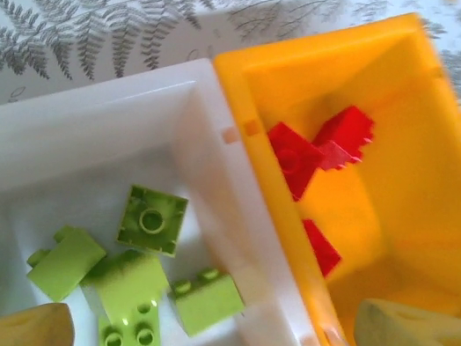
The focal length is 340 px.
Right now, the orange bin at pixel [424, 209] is 16.9 cm from the gripper tips.
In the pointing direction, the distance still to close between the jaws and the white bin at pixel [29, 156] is 6.9 cm.
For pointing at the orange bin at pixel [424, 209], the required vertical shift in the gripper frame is down.
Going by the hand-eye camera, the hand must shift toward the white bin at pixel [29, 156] up.
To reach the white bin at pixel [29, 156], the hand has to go left.
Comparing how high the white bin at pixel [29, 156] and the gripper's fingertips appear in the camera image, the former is higher.
